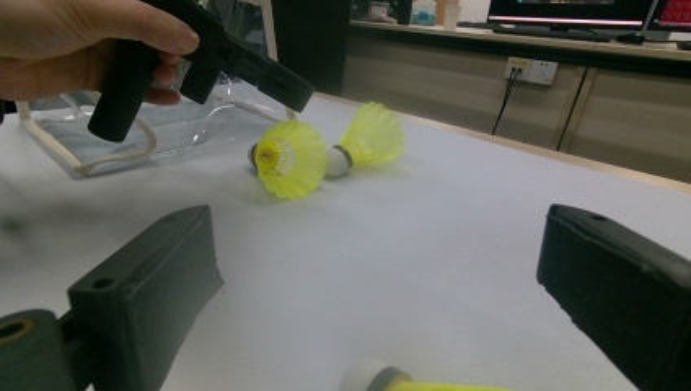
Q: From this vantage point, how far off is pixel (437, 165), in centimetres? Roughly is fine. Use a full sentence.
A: Measured from the camera, pixel (437, 165) is 37 centimetres away.
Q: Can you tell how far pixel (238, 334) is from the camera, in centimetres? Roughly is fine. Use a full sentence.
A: Relative to the camera, pixel (238, 334) sits at a depth of 17 centimetres.
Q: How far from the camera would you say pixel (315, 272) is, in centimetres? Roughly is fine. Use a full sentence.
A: In this image, the depth of pixel (315, 272) is roughly 21 centimetres.
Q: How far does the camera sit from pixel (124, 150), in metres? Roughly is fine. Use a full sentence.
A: The range from the camera to pixel (124, 150) is 0.35 metres.
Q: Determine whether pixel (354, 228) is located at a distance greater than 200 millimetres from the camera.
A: yes
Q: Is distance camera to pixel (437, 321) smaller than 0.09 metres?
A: no
